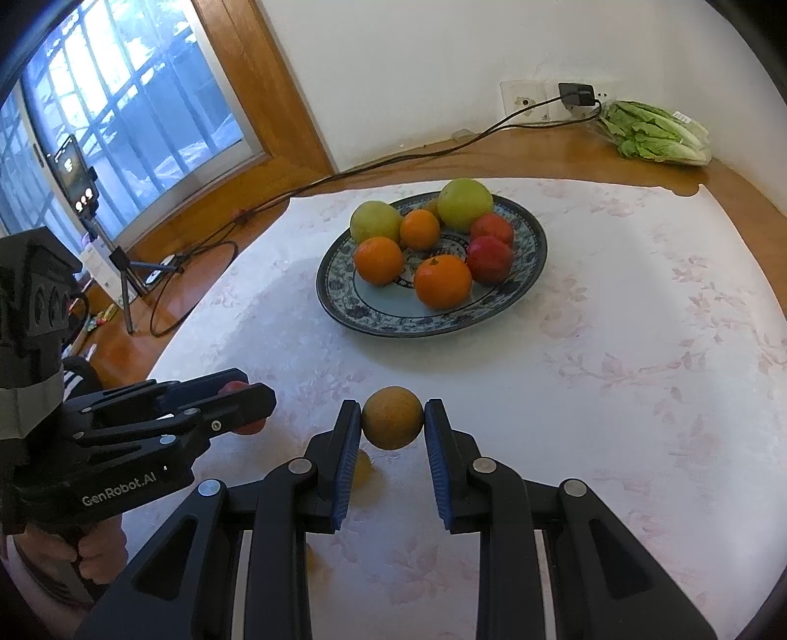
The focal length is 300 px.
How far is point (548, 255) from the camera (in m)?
0.200
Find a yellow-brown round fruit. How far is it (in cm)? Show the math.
Location: (392, 418)
Edges: (392, 386), (392, 450)
Size in pixels = 450 − 386 = 64 px
True size ≈ 2.5 cm
Depth = focal length × true size ÷ size in pixels = 300 × 2.5 ÷ 64 = 11.7 cm
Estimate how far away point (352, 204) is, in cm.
35.9
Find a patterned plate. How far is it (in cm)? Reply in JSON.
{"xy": [389, 312], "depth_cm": 20.2}
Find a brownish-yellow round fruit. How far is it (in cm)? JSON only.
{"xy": [364, 469], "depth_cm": 14.0}
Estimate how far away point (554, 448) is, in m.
0.121
